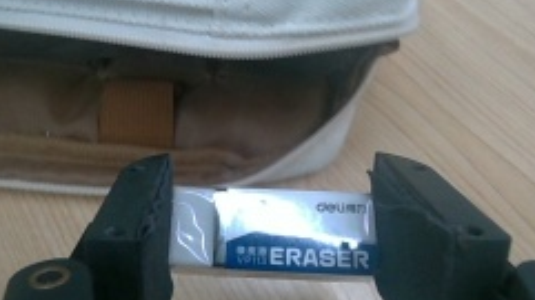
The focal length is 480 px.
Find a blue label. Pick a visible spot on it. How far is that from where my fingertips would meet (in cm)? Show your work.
Where the fingertips would meet: pixel (268, 192), depth ~ 11.2 cm
Blue label: pixel (265, 252), depth ~ 8.3 cm
Ahead = object depth - fingertip depth = 8.3 - 11.2 = -2.9 cm
Right of the fingertips ~ -0.3 cm
Down from the fingertips ~ 0.9 cm
Total distance = sqrt(ahead**2 + right**2 + down**2) = sqrt((-2.9)**2 + (-0.3)**2 + 0.9**2) = 3.1 cm
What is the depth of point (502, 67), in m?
0.180
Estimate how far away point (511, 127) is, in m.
0.167
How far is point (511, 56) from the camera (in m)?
0.182
